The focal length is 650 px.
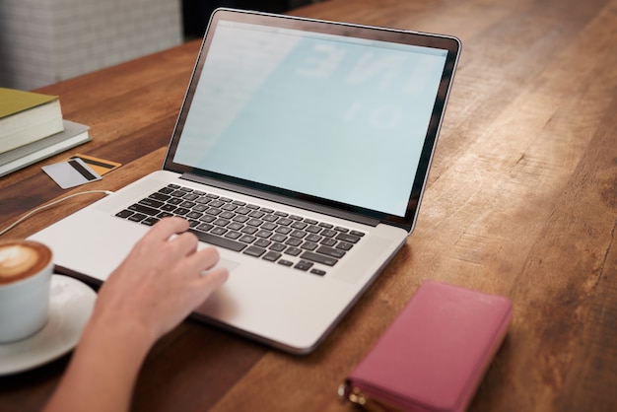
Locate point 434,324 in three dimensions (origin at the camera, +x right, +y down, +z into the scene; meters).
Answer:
(0.12, 0.11, 0.63)

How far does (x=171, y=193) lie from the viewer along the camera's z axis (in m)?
0.91

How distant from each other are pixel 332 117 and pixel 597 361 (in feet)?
1.46

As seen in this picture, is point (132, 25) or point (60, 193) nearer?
point (60, 193)

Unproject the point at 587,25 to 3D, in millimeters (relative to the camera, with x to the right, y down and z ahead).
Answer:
(879, -569, 2053)

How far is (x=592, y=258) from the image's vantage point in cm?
83

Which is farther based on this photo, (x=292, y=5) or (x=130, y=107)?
(x=292, y=5)

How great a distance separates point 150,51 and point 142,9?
0.23 meters

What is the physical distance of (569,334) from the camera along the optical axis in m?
0.69

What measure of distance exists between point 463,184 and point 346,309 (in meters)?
0.42

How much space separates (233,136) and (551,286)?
473 mm

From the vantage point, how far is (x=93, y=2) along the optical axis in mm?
3162

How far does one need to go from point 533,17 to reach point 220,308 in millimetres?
1848

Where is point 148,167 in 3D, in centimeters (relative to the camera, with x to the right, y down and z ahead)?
(-26, -6, 106)

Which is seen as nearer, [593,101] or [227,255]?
[227,255]

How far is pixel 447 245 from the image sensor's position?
85cm

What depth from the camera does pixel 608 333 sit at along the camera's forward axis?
0.69 metres

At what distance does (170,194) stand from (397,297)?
36cm

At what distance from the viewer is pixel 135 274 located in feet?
2.09

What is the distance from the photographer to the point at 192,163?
3.15 feet

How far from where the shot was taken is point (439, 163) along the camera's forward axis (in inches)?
43.4

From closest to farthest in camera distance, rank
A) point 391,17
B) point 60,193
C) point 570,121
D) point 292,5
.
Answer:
point 60,193, point 570,121, point 391,17, point 292,5

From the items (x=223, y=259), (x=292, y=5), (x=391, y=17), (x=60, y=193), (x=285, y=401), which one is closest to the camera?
(x=285, y=401)
